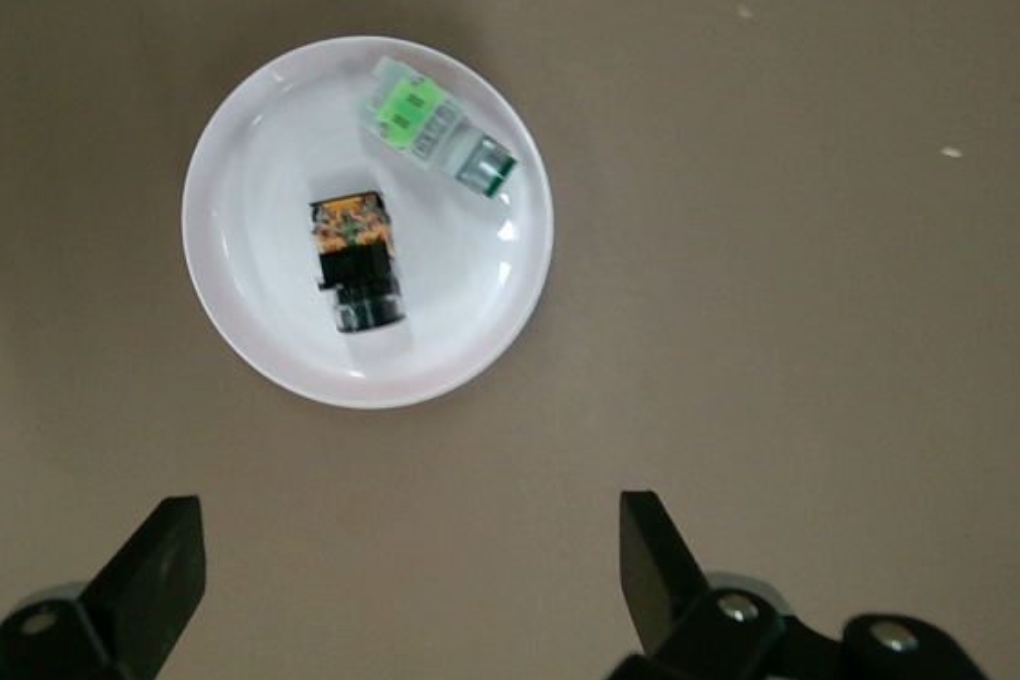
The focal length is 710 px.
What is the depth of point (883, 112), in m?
0.356
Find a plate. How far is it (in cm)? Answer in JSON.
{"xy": [284, 145], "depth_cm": 36.1}
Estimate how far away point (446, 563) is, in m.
0.385
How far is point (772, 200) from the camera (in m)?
0.362
